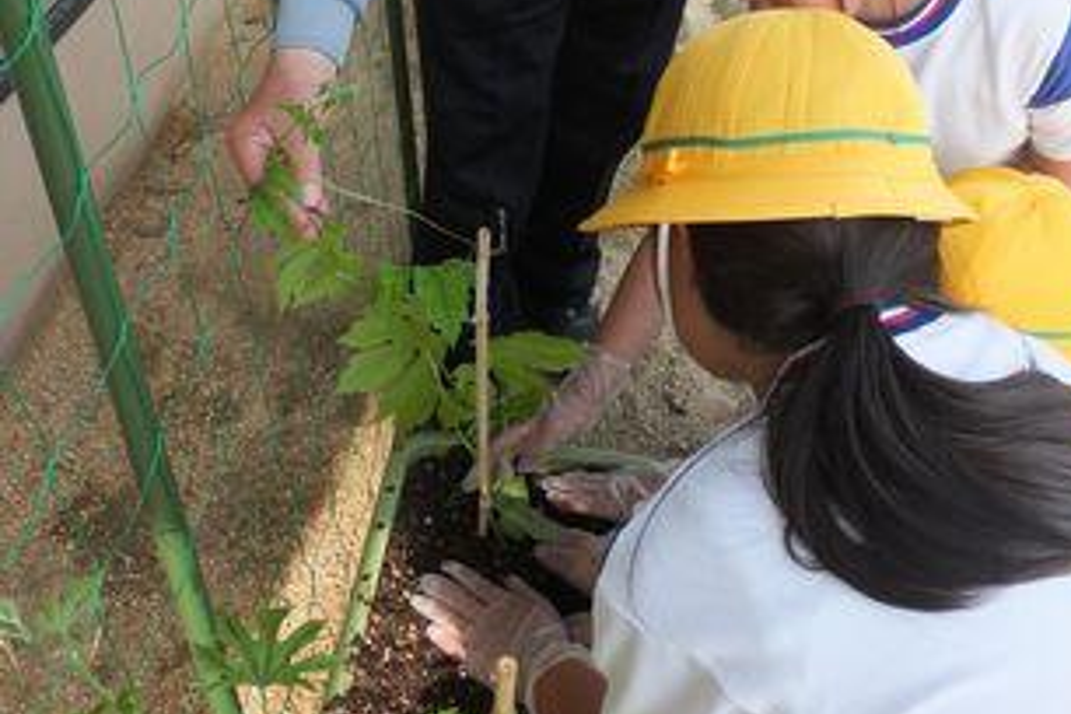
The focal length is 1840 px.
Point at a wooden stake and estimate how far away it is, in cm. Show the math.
Position in the image: (484, 383)
Endpoints: (484, 225), (484, 533)
Size in pixels = 533 - 225 = 308 px
Physical size ~ 24.3 cm
Distance from the camera = focal length * physical size / size in pixels = 1840 * 24.3 / 308 = 145.2 cm
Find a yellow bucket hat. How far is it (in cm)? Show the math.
Position in the image: (785, 131)
Endpoints: (642, 141), (925, 117)
Size in pixels = sqrt((925 - 642)**2 + (141 - 117)**2) = 284 px
Physical size ~ 17.1 cm
Distance from the camera = focal length * physical size / size in pixels = 1840 * 17.1 / 284 = 110.8 cm
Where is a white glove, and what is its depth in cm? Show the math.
Position in the image: (495, 628)
Endpoints: (421, 582), (589, 659)
Size in pixels = sqrt((589 - 421)**2 + (659 - 582)**2) = 185 px
Physical size ~ 14.9 cm
Distance from the camera = focal length * physical size / size in pixels = 1840 * 14.9 / 185 = 148.2 cm
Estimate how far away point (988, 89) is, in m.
1.495
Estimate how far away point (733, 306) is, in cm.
113.6
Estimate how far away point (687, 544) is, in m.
1.137
